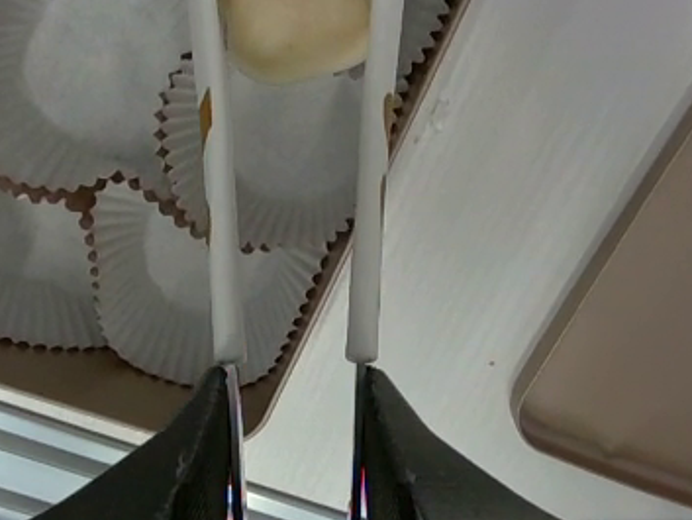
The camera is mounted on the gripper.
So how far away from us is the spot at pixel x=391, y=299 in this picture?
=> 28.9 centimetres.
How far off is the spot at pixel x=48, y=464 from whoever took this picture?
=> 31.2 centimetres.
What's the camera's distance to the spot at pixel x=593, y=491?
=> 33.6 centimetres.
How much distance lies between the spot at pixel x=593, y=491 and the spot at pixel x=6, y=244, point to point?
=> 26.0 centimetres.
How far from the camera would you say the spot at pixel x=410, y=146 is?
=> 26.5 centimetres.
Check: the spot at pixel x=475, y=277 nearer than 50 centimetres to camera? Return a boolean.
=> True
